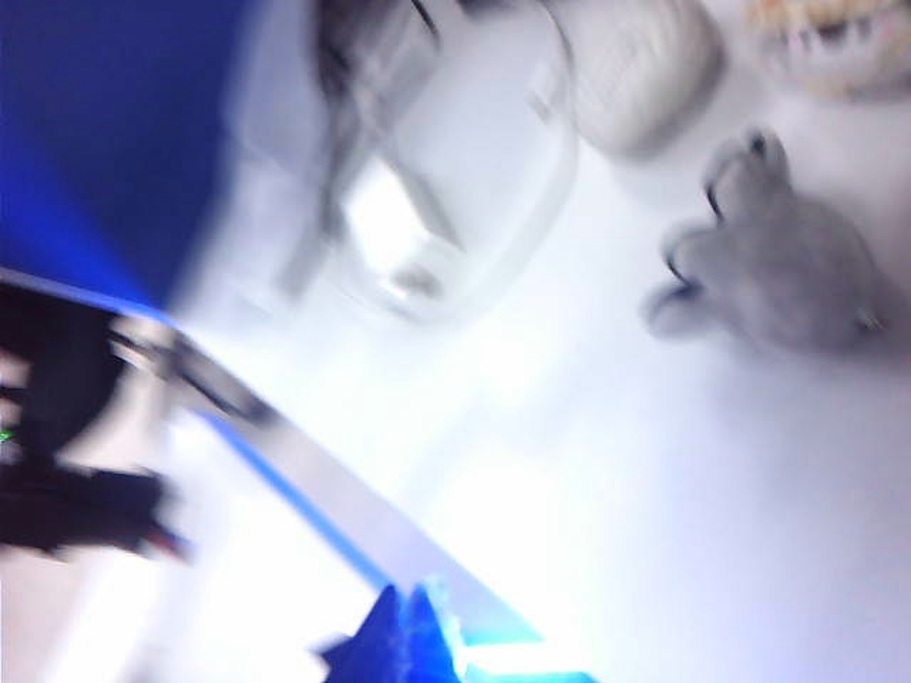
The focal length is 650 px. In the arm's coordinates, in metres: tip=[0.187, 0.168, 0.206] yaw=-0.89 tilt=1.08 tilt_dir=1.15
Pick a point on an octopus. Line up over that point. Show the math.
Octopus: pixel (782, 269)
Going straight down, the gripper lands at: (783, 594)
Offset right in the picture ≈ 0.028 m
Offset up in the picture ≈ 0.095 m
Picture right, in the arm's axes = (cos(yaw), sin(yaw)) = (cos(-0.89), sin(-0.89)) = (0.629, -0.777)
Picture up, in the arm's axes = (-sin(yaw), cos(yaw)) = (0.777, 0.629)
Move = offset right × picture right + offset up × picture up = 0.028 × (0.629, -0.777) + 0.095 × (0.777, 0.629) = (0.091, 0.038) m
New position = tip + move = (0.187, 0.168) + (0.091, 0.038) = (0.278, 0.206) m
Distance to move = √(0.091² + 0.038²) = 0.099 m
Lined up to begin with (within 0.02 m)? 0.099 ≥ 0.02, so no
